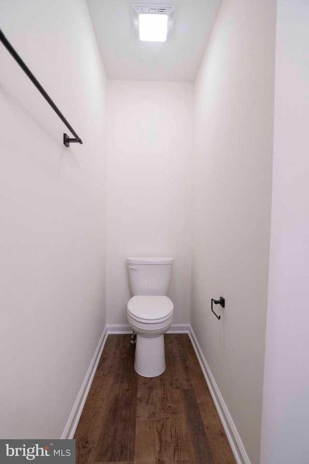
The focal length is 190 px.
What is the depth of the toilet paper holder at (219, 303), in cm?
112.9
